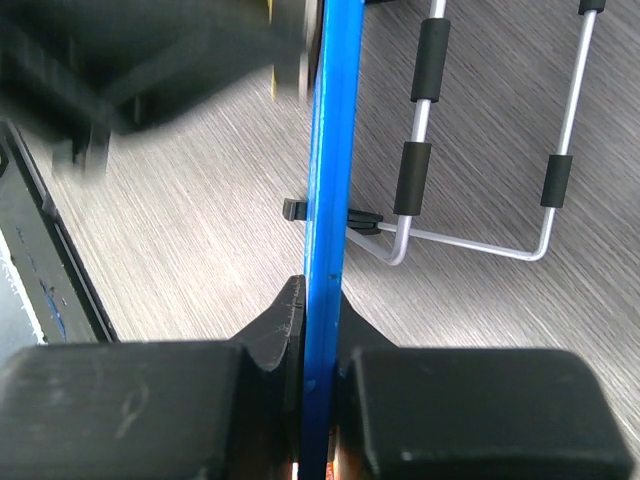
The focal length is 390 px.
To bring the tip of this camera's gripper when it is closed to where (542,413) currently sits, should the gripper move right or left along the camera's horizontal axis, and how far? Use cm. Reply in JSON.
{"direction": "right", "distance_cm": 2.0}

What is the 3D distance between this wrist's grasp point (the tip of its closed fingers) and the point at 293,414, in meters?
0.07

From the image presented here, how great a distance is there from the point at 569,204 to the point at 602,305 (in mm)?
57

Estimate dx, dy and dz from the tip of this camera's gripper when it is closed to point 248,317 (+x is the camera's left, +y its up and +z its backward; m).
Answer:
(0.061, -0.050, -0.192)

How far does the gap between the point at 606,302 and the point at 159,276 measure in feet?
1.22

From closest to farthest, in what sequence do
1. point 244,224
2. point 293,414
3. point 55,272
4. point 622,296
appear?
point 293,414, point 622,296, point 244,224, point 55,272

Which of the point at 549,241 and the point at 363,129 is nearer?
the point at 549,241

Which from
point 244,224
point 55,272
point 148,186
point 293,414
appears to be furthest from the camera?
point 55,272

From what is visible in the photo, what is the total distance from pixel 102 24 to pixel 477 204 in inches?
8.14

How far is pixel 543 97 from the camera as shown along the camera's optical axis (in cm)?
21.6

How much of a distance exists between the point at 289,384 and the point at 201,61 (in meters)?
0.12

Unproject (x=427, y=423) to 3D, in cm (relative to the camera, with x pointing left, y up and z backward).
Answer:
(-0.8, -1.4, -3.1)

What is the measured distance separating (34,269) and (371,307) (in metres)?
0.50

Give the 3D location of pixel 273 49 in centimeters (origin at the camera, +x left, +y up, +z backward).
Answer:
(1.8, 7.1, -14.5)

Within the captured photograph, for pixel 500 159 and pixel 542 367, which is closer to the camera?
pixel 542 367

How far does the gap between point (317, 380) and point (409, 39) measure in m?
0.24

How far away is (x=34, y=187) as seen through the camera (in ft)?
1.75

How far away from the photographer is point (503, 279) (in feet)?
0.77

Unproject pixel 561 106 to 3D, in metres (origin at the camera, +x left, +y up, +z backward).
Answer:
(-0.132, 0.073, -0.212)

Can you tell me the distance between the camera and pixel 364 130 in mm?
273

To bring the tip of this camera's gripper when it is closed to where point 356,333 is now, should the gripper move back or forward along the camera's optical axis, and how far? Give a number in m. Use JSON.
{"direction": "back", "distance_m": 0.059}

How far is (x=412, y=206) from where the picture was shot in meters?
0.15

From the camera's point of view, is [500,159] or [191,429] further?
[500,159]

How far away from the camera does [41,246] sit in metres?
0.52

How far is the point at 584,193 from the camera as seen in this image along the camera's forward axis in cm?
21.0

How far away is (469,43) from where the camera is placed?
23.4 cm

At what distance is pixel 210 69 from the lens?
0.15m
